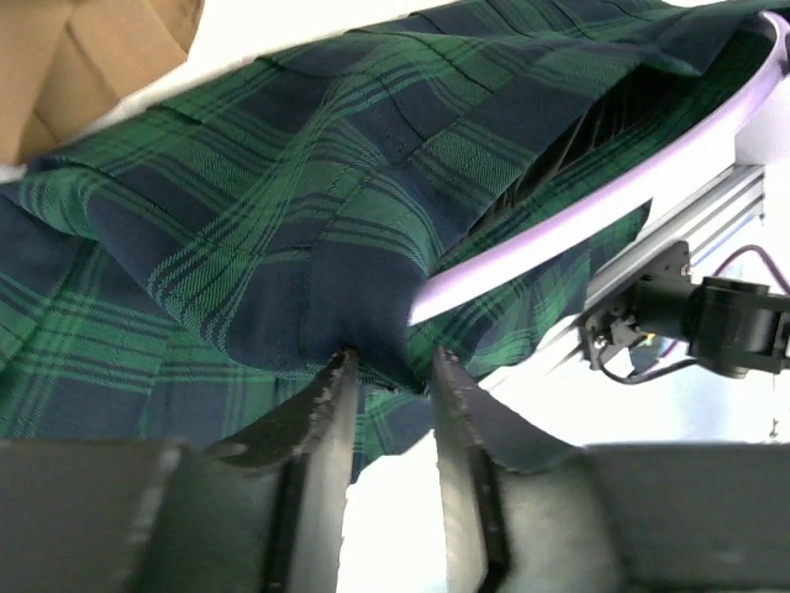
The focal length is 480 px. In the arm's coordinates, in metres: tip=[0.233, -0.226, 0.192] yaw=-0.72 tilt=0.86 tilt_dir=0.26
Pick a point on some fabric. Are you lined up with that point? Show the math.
Fabric: at (253, 229)
Where the gripper would land if lowered straight down: (386, 350)
Error right in the image ≈ -0.023 m
Error up in the image ≈ 0.035 m
Image right, in the arm's axes = (cos(yaw), sin(yaw)) = (cos(-0.72), sin(-0.72)) = (0.752, -0.659)
Image up, in the arm's axes = (-sin(yaw), cos(yaw)) = (0.659, 0.752)
Move = error right × image right + error up × image up = -0.023 × (0.752, -0.659) + 0.035 × (0.659, 0.752) = (0.006, 0.041) m
New position = tip + move = (0.233, -0.226) + (0.006, 0.041) = (0.239, -0.185) m
Distance to move = √(0.006² + 0.041²) = 0.041 m
Lined up (within 0.02 m)? 0.041 ≥ 0.02, so no
